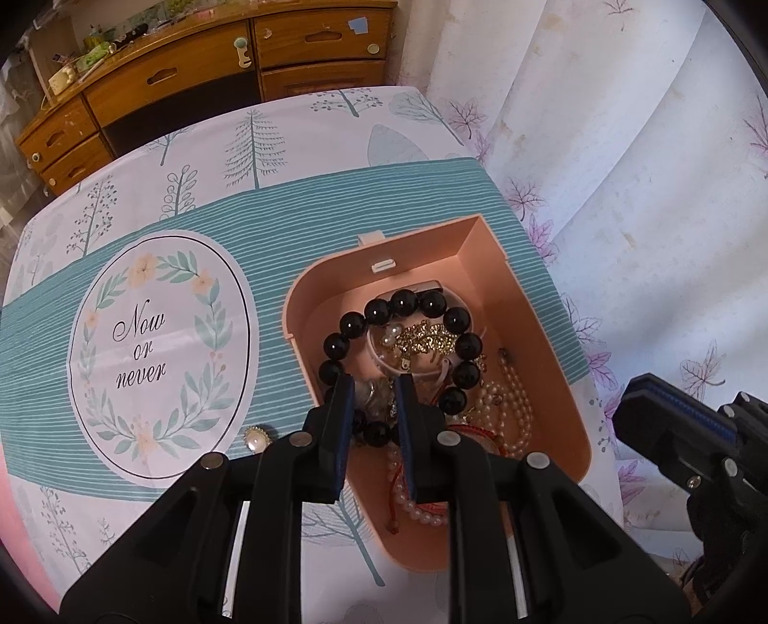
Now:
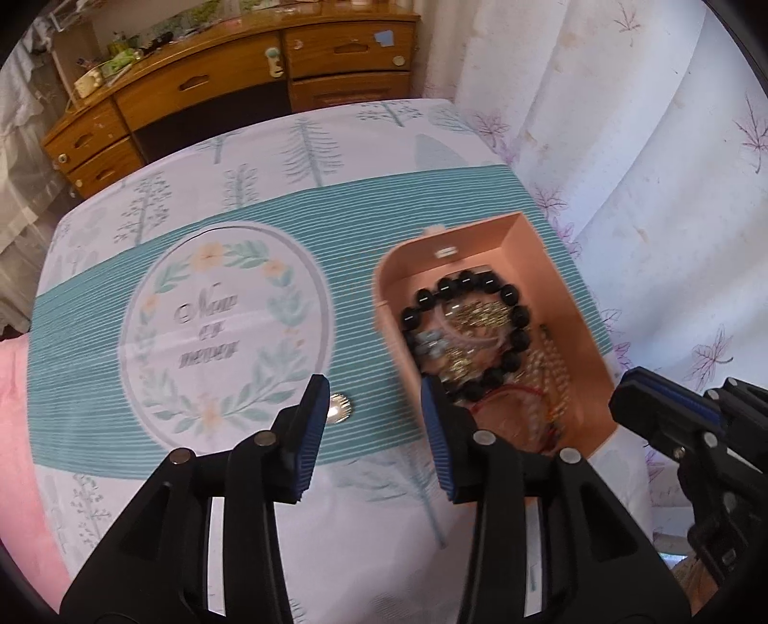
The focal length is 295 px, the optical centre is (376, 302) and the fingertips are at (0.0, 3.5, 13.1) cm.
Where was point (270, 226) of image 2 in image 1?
[202, 235]
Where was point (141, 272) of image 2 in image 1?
[86, 286]
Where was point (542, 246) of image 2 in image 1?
[504, 256]
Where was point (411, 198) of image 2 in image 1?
[357, 199]
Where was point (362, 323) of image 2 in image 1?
[285, 347]
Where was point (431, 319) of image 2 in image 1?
[360, 347]
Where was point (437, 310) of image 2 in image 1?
[366, 337]
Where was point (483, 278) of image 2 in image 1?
[424, 299]
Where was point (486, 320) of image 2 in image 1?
[433, 344]
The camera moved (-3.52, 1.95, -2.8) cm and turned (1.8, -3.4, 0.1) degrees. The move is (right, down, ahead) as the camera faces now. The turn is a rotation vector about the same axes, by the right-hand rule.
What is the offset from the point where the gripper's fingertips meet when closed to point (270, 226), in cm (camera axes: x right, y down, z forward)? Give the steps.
Same point in image 1: (202, 235)
Lens distortion: too large to triangulate
Depth ≈ 24.5 cm
Right of the camera ≈ -9.5 cm
Down from the camera ≈ -6.7 cm
From the fingertips = (right, down, depth) - fingertips = (-9.5, -6.7, 24.5) - (0.0, 3.5, 13.1) = (-9.5, -10.2, 11.4) cm
Is that point where the fingertips would close? no
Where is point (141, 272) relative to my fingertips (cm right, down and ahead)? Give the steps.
Same point in image 1: (86, 286)
Lens distortion: too large to triangulate
Depth ≈ 22.2 cm
Right of the camera ≈ -23.2 cm
Down from the camera ≈ -2.9 cm
From the fingertips = (right, down, depth) - fingertips = (-23.2, -2.9, 22.2) - (0.0, 3.5, 13.1) = (-23.2, -6.4, 9.1) cm
Is that point where the fingertips would close? no
